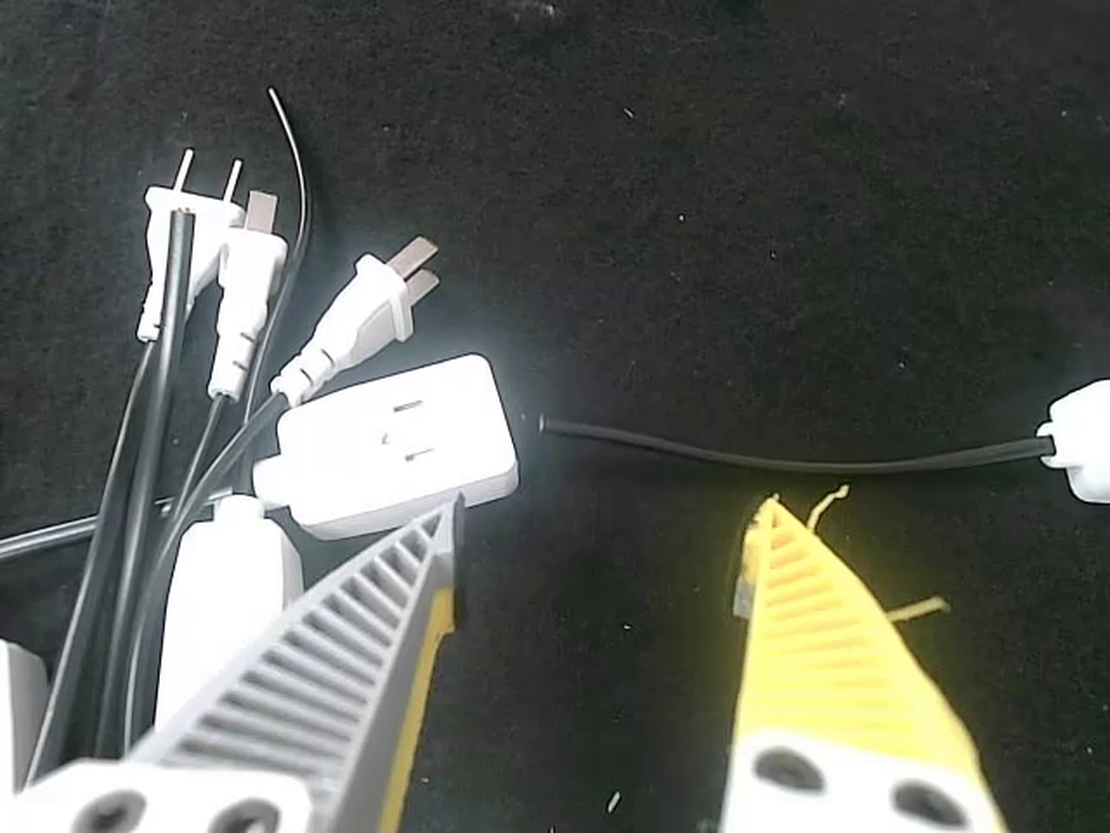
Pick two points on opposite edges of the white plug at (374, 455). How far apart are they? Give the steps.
Real size ≈ 5.5 cm
Edge pixels: (255, 489), (504, 420)
Size in pixels = √((504 − 255)² + (489 − 420)²) = 258 px
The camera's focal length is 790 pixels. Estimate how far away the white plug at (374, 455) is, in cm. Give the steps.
Distance from the camera = focal length × real size ÷ size in pixels = 790 × 5.5 ÷ 258 = 16.8 cm
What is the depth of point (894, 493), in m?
0.201
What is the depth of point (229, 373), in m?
0.182
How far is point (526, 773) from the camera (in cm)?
16.7
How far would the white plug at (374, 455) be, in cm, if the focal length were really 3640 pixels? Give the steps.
Distance from the camera = focal length × real size ÷ size in pixels = 3640 × 5.5 ÷ 258 = 77.6 cm
